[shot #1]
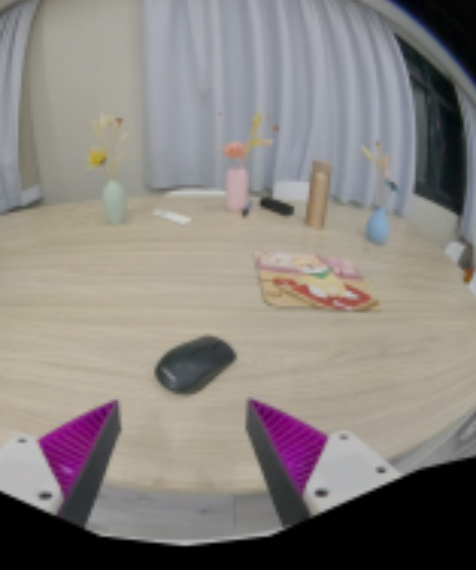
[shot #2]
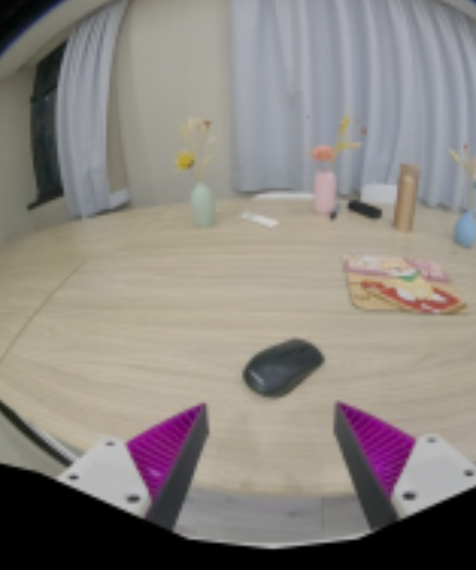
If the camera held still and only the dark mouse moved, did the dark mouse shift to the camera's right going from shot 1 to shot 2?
yes
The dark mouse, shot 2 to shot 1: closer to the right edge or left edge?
left edge
